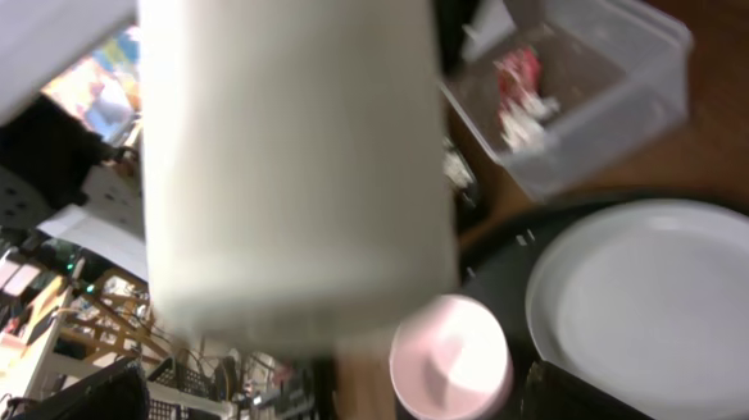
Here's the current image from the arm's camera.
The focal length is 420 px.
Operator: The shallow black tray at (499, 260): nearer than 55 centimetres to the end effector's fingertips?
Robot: Yep
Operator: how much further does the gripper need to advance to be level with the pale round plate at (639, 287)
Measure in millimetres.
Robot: 233 millimetres.
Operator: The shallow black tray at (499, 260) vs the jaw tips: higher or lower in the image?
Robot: The shallow black tray at (499, 260) is higher in the image.
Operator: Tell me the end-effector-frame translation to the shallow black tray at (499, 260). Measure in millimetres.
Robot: You'd move 180 millimetres to the right, 151 millimetres down and 333 millimetres forward.
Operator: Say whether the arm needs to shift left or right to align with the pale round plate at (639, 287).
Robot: Pretty sure it's right.
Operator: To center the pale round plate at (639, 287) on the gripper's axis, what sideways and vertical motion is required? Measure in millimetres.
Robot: To center the pale round plate at (639, 287) on the tool axis, the gripper moves 261 millimetres to the right and 122 millimetres down.
